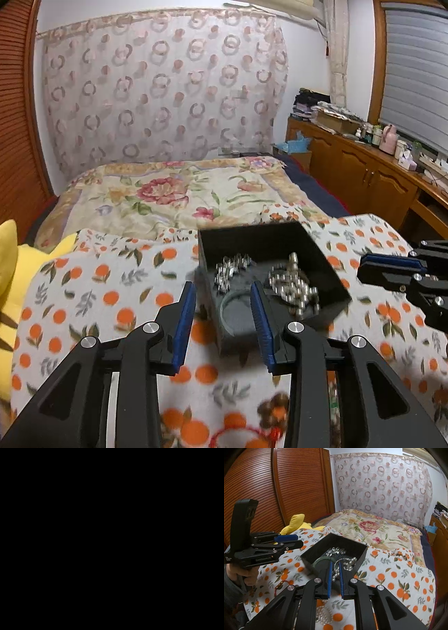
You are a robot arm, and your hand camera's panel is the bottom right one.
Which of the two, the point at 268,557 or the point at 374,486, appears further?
the point at 374,486

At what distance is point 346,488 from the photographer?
70.00 inches

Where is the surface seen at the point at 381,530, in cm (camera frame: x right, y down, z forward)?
(53.1, -13.5, 88.0)

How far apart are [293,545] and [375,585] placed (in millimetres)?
208

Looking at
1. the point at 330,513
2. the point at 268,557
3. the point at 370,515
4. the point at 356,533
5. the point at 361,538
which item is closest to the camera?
the point at 268,557

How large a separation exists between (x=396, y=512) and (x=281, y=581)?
2088mm

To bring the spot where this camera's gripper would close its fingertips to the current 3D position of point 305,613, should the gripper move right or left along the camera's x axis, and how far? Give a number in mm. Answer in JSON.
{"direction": "left", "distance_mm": 21}

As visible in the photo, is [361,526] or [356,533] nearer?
[356,533]

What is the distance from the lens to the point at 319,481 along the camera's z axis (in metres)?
0.946

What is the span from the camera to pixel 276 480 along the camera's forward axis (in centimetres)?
50.0

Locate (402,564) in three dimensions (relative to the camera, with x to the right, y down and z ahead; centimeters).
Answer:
(21.2, 6.9, 20.8)

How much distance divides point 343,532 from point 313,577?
71.7cm

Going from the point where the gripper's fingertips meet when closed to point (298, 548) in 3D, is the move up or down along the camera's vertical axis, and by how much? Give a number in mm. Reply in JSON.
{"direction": "up", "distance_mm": 24}

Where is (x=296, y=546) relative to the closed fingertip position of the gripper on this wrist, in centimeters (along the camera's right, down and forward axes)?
(-8.1, -2.9, 3.4)

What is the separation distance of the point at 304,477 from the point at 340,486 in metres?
1.371

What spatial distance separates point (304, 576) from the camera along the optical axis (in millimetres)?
221

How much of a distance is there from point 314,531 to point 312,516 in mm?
739

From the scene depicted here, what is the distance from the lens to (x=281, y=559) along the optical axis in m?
0.278

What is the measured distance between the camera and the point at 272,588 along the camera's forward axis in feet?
0.596

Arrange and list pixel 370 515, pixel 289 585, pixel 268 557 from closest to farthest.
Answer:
pixel 289 585
pixel 268 557
pixel 370 515

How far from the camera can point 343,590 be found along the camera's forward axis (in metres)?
0.071

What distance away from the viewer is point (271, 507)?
61.1cm

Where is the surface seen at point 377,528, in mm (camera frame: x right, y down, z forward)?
(492, -159, 909)

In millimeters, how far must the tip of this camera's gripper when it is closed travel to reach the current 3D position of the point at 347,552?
138

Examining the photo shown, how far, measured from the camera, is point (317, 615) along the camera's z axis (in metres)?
0.133

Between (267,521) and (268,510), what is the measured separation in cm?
10.7
